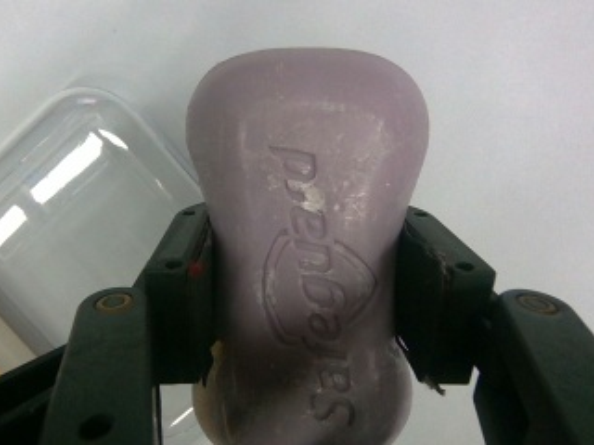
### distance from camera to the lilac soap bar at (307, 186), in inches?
about 3.2 inches

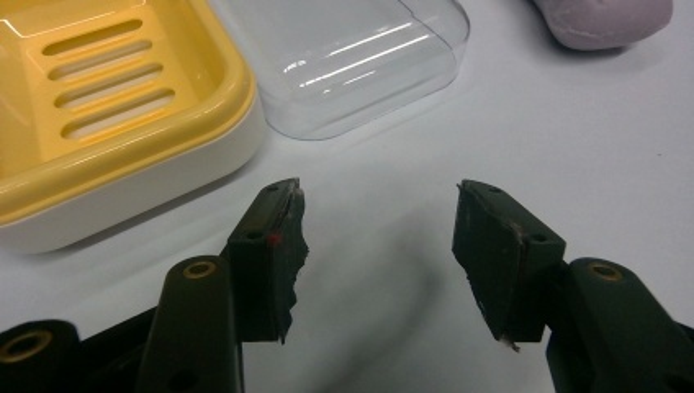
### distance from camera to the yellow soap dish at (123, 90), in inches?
about 5.7 inches

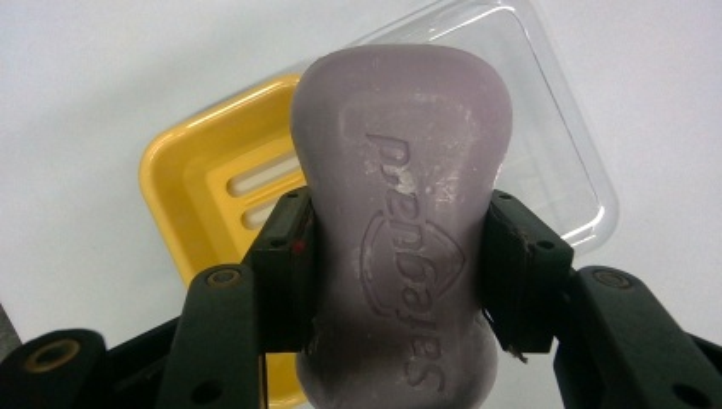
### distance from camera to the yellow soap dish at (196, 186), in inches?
about 6.9 inches

